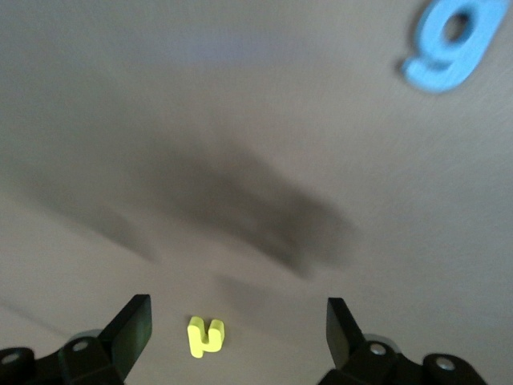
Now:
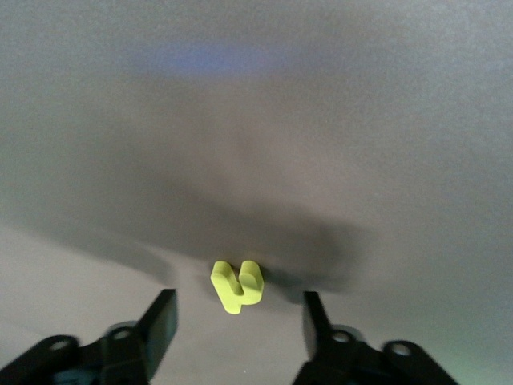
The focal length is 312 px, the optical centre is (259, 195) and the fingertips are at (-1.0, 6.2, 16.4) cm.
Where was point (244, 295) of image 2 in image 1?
[208, 344]
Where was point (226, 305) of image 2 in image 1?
[193, 350]
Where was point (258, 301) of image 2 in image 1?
[218, 349]
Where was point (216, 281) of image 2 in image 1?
[189, 330]
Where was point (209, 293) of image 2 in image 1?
[181, 337]
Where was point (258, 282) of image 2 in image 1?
[221, 335]
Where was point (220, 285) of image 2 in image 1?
[192, 333]
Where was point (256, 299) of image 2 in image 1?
[217, 348]
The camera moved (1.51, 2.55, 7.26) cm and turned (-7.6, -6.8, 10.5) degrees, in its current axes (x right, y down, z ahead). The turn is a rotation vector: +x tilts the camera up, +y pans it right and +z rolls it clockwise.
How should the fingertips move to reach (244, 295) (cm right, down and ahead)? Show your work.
Same point in image 1: (208, 344)
Lens distortion: small
Without the rotation = (208, 344) rotated by (7.6, 6.8, -10.5) degrees = (270, 298)
Shift in x = 270 - 244 = 26 px
Pixels from centre = 270 - 259 = 11 px
Depth = (focal length * move right - pixels from centre * move ahead) / shift = (312 * 1.51 - 11 * 7.26) / 26 = (471.12 - 79.86) / 26 = 391.26 / 26 = 15.0 cm
Right of the camera = (x - centre x) * depth / focal length = (244 - 259) * 15.0 / 312 = -0.7 cm
Down from the camera = (y - centre y) * depth / focal length = (295 - 195) * 15.0 / 312 = 4.8 cm
From the fingertips = (right, down, depth) - fingertips = (-0.7, 4.8, 15.0) - (-1.0, 6.2, 16.4) = (0.3, -1.4, -1.4) cm
Would the fingertips close on that exact spot? maybe
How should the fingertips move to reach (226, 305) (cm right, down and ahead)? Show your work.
Same point in image 1: (193, 350)
Lens distortion: small
Without the rotation = (193, 350) rotated by (7.6, 6.8, -10.5) degrees = (257, 305)
Shift in x = 257 - 226 = 31 px
Pixels from centre = 257 - 259 = -2 px
Depth = (focal length * move right - pixels from centre * move ahead) / shift = (312 * 1.51 - (-2) * 7.26) / 31 = (471.12 - (-14.52)) / 31 = 485.64 / 31 = 15.7 cm
Right of the camera = (x - centre x) * depth / focal length = (226 - 259) * 15.7 / 312 = -1.7 cm
Down from the camera = (y - centre y) * depth / focal length = (305 - 195) * 15.7 / 312 = 5.5 cm
From the fingertips = (right, down, depth) - fingertips = (-1.7, 5.5, 15.7) - (-1.0, 6.2, 16.4) = (-0.7, -0.7, -0.7) cm
Would the fingertips close on that exact spot? yes
